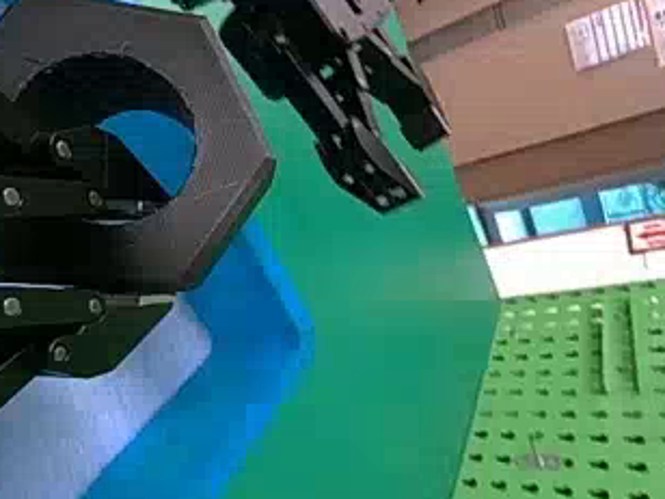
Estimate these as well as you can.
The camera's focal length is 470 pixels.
Operator: Of the two, the blue bin near 279,303 and the spot at pixel 448,81, which one is farther back?
Robot: spot at pixel 448,81
Operator: Range to the spot at pixel 555,335? Answer in millimetres.
Robot: 959
Operator: distance from camera to the spot at pixel 590,465? Answer in millimetres.
Robot: 689
Operator: Looking at this photo, what's the depth of the spot at pixel 581,150? Answer in millimetres.
Robot: 2381
Operator: If I drew a straight line from the blue bin near 279,303 to the spot at pixel 581,150, how long would it be? Answer in millimetres.
Robot: 2493
Operator: I need to know which is nearer the camera, the spot at pixel 581,392 or the spot at pixel 359,346.
Robot: spot at pixel 359,346
Operator: Now find how far the spot at pixel 52,402 is from the spot at pixel 448,81. Answer in millimetres.
Robot: 2549
Operator: What is the depth value of the spot at pixel 52,402? Answer in millimetres.
Robot: 319
